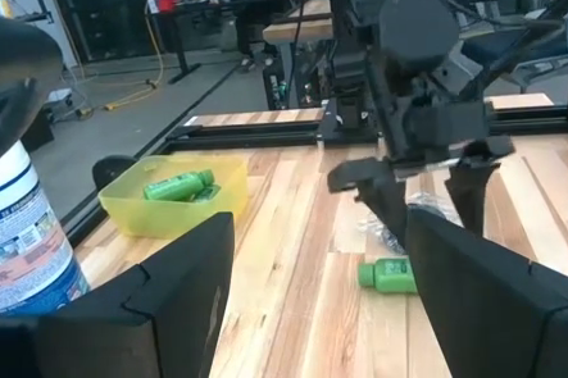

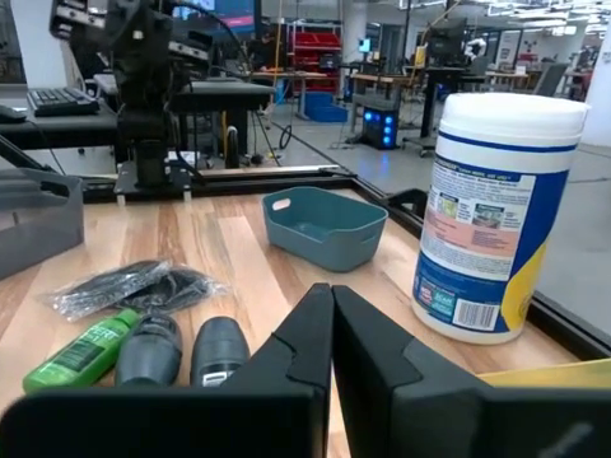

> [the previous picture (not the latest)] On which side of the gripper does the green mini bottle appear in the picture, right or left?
right
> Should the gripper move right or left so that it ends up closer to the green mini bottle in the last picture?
left
